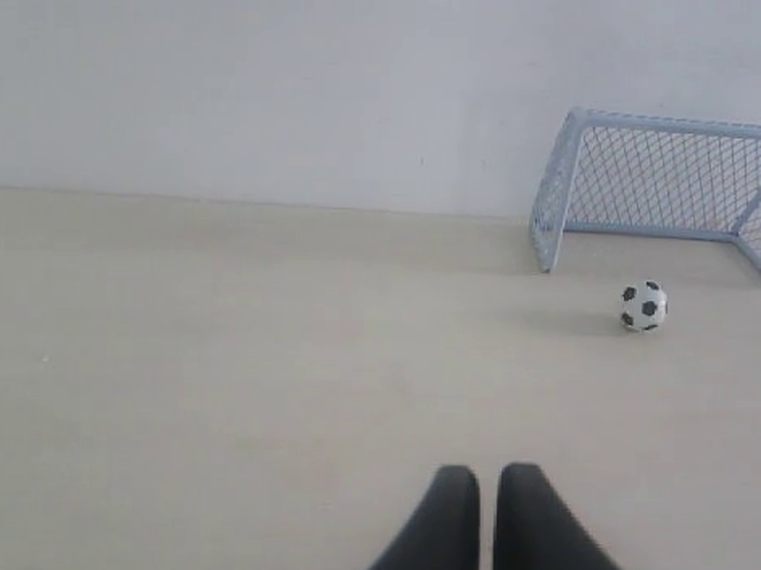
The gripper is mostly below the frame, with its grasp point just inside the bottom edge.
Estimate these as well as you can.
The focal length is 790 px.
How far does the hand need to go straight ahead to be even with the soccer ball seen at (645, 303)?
The soccer ball seen at (645, 303) is 41.9 cm ahead.
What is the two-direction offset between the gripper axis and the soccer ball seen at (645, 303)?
Aligning the claw with the soccer ball seen at (645, 303) in the gripper's frame takes 10.5 cm to the right and 8.9 cm down.
